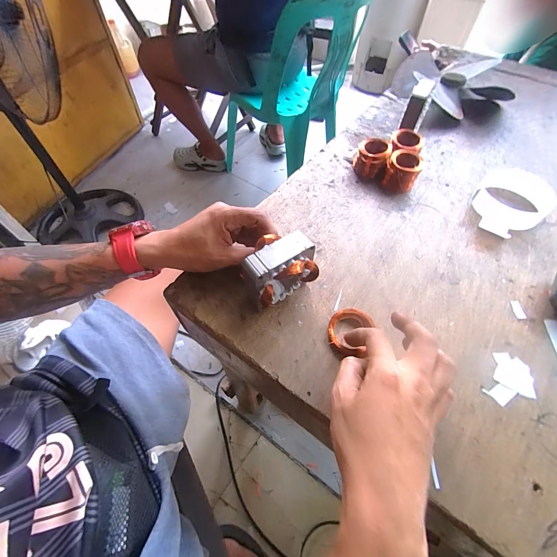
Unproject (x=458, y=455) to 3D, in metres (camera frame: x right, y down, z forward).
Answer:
(0.163, 0.160, 0.259)

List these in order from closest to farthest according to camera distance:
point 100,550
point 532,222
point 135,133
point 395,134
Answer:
point 100,550 → point 532,222 → point 395,134 → point 135,133

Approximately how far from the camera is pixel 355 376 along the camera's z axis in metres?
0.249

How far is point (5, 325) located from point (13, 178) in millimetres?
867

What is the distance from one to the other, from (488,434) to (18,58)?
53.93 inches

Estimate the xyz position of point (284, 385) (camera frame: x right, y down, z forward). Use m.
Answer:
(0.006, 0.108, 0.291)

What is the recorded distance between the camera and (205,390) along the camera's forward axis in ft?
2.480

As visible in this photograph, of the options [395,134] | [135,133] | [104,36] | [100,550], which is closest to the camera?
[100,550]

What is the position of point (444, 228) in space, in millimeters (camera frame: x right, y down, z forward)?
(237, -72, 412)

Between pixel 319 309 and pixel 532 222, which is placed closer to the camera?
pixel 319 309

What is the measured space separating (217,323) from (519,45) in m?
1.345

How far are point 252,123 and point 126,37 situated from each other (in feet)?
3.858

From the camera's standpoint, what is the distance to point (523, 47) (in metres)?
0.942

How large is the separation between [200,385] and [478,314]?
655 mm

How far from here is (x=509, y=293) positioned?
0.355 meters

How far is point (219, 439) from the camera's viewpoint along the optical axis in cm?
69.9

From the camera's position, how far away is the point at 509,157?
0.508m

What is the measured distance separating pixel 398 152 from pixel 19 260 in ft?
1.713

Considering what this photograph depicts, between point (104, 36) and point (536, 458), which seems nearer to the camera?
point (536, 458)

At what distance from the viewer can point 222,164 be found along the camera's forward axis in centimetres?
149.5

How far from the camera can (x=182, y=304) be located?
339 millimetres

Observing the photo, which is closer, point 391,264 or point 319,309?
point 319,309

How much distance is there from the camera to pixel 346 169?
0.486m
